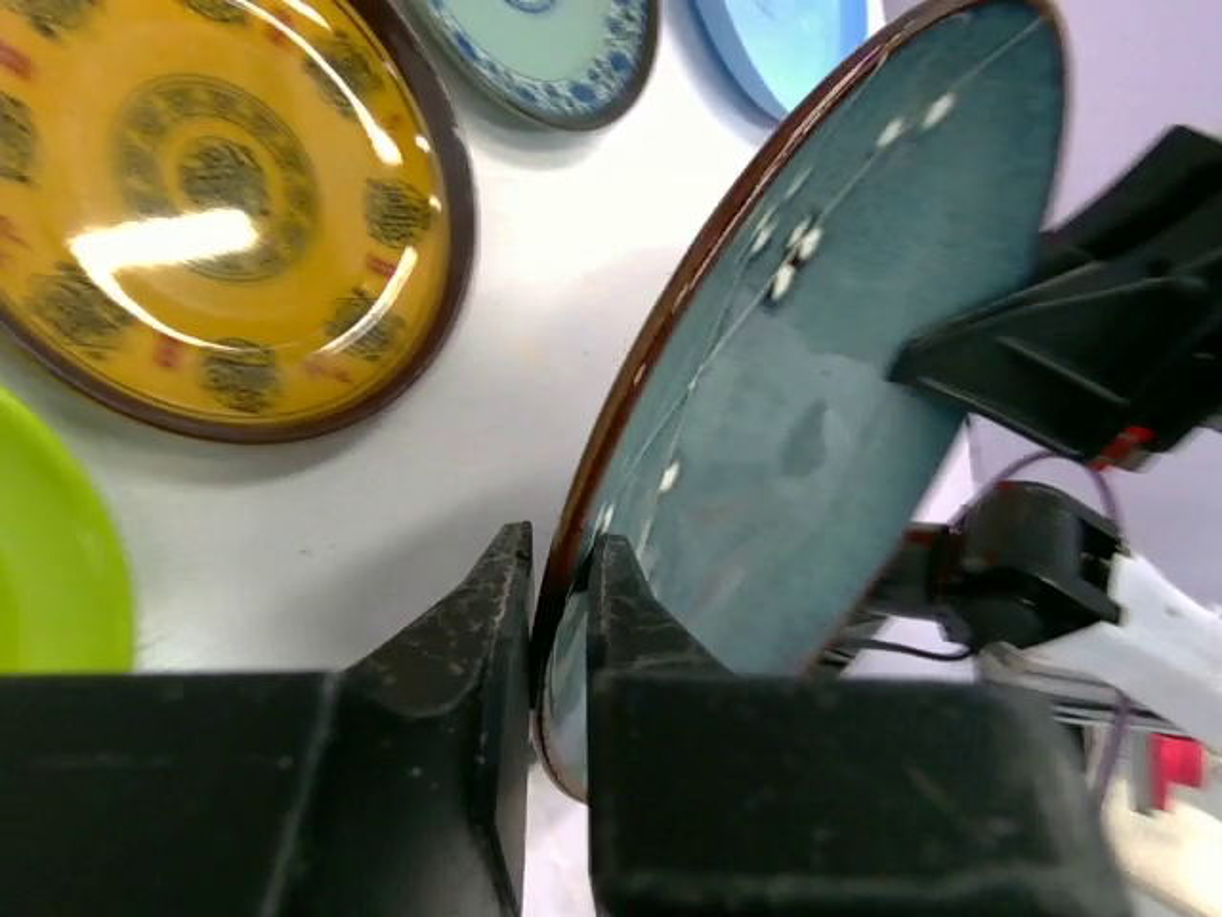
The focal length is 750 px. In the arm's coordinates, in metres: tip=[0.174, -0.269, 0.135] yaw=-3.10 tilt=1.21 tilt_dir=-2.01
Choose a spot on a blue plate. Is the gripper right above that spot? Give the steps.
Blue plate: at (760, 463)
Spot straight below the gripper: (281, 543)
Offset right in the picture ≈ 0.071 m
Offset up in the picture ≈ 0.022 m
Picture right, in the arm's axes = (cos(yaw), sin(yaw)) = (cos(-3.10), sin(-3.10)) = (-0.999, -0.042)
Picture up, in the arm's axes = (-sin(yaw), cos(yaw)) = (0.042, -0.999)
Move = offset right × picture right + offset up × picture up = 0.071 × (-0.999, -0.042) + 0.022 × (0.042, -0.999) = (-0.070, -0.025) m
Goal = tip + move = (0.174, -0.269) + (-0.070, -0.025) = (0.104, -0.294) m
Distance to move = √((-0.070)² + (-0.025)²) = 0.074 m
Lined up (within 0.02 m)? 0.074 ≥ 0.02, so no
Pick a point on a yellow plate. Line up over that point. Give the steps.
Yellow plate: at (239, 201)
Spot straight below the gripper: (281, 543)
Offset right in the picture ≈ -0.021 m
Offset up in the picture ≈ 0.095 m
Picture right, in the arm's axes = (cos(yaw), sin(yaw)) = (cos(-3.10), sin(-3.10)) = (-0.999, -0.042)
Picture up, in the arm's axes = (-sin(yaw), cos(yaw)) = (0.042, -0.999)
Move = offset right × picture right + offset up × picture up = -0.021 × (-0.999, -0.042) + 0.095 × (0.042, -0.999) = (0.025, -0.094) m
Goal = tip + move = (0.174, -0.269) + (0.025, -0.094) = (0.199, -0.363) m
Distance to move = √(0.025² + (-0.094)²) = 0.097 m
Lined up already (within 0.02 m)? 0.097 ≥ 0.02, so no
